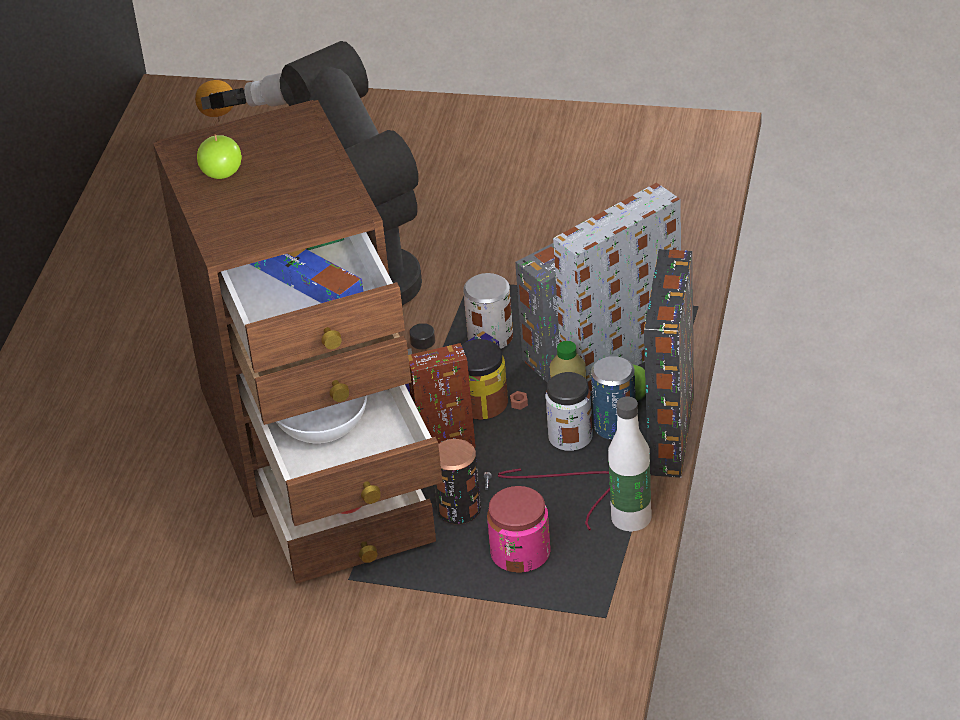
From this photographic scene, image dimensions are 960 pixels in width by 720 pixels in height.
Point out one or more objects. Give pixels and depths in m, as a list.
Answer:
- nut (518, 397): 3.818 m
- can (488, 307): 3.845 m

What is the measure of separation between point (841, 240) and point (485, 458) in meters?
1.811

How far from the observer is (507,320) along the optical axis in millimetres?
3884

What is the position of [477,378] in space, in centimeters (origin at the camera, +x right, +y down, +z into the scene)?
(-0.4, 2.9, 373.2)

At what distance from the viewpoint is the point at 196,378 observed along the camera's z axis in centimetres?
391.4

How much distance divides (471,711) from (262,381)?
1.777 feet

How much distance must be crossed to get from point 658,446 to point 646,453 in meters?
0.126

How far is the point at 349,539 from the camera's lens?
351.7 cm

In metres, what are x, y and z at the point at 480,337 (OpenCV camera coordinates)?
(0.001, -0.036, 3.865)

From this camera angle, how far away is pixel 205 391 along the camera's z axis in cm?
383.8

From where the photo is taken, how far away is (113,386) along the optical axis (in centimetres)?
391.3

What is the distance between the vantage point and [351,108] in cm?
399.8

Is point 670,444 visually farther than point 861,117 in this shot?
No

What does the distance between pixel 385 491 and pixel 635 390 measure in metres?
0.559

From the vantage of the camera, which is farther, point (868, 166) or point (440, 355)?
point (868, 166)

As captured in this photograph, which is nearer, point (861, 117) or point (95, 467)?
point (95, 467)

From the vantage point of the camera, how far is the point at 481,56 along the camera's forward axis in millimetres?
5928

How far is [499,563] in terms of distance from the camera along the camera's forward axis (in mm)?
3541
